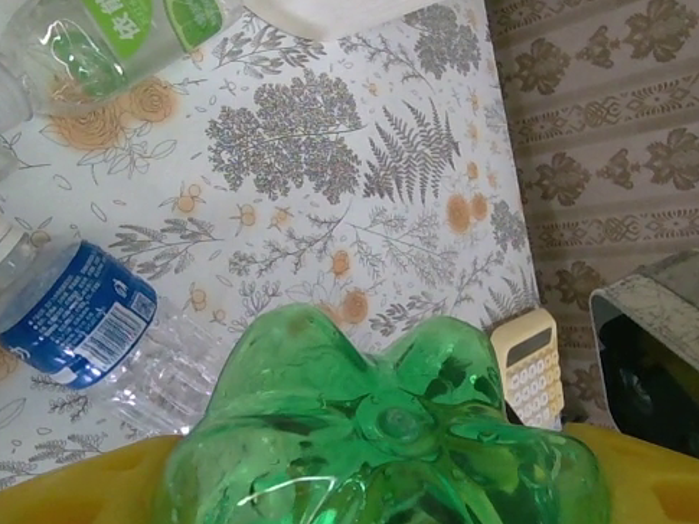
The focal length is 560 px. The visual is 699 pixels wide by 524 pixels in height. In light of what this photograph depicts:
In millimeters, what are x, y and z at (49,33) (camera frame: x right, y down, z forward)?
(-142, -108, 266)

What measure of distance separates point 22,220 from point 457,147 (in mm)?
414

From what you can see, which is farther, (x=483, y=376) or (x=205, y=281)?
(x=205, y=281)

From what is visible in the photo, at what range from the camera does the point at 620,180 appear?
65.2 centimetres

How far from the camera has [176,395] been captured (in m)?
0.29

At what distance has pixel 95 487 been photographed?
7.5cm

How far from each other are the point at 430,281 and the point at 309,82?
0.706 feet

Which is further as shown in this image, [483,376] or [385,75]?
[385,75]

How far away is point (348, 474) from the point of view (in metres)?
0.07

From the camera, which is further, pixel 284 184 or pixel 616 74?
pixel 616 74

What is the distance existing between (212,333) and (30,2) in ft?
0.69

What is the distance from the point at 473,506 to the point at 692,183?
657mm

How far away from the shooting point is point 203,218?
372mm

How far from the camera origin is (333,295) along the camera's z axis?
448 mm

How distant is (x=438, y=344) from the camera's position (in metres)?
0.09

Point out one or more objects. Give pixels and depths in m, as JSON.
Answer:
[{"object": "green bottle", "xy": [384, 464], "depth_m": 0.067}]

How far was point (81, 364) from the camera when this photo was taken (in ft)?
0.86

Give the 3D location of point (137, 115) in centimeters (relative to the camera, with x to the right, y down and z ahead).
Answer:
(-13.0, -9.0, 34.4)
